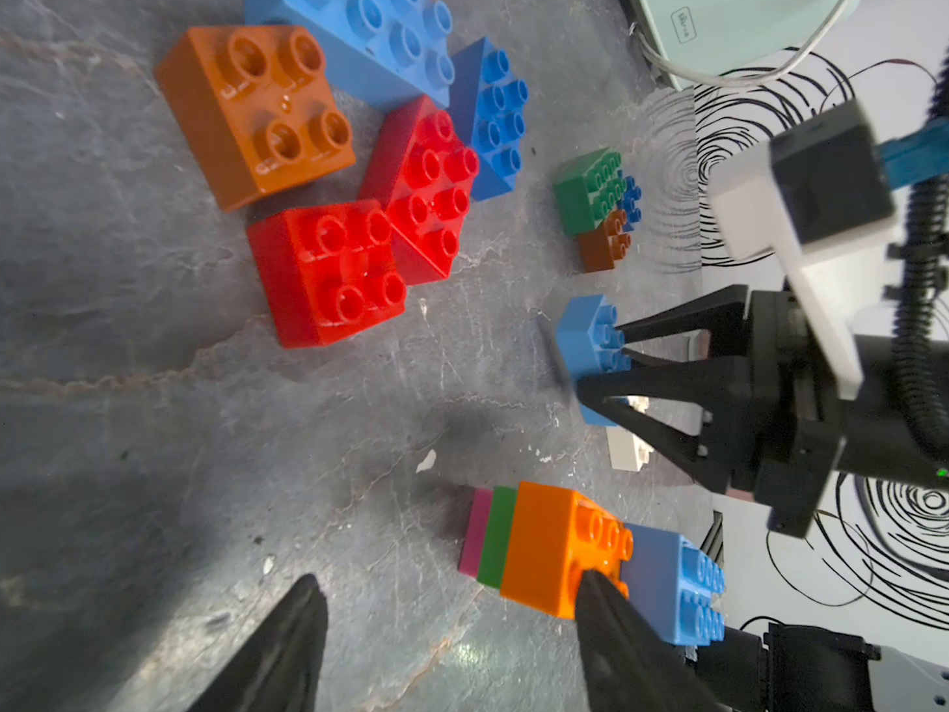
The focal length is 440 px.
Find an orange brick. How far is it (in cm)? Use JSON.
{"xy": [242, 82], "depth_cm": 9.1}
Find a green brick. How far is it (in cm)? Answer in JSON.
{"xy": [590, 185], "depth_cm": 25.3}
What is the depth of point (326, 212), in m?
0.11
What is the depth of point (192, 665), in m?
0.10
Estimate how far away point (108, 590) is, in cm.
8.7
